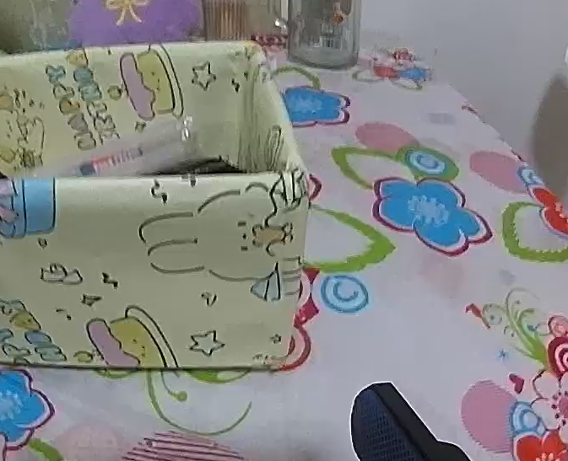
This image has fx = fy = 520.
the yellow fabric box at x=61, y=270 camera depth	17cm
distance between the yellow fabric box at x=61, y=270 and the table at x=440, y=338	18cm
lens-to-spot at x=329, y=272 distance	28cm
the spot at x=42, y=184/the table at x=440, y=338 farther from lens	The table at x=440, y=338
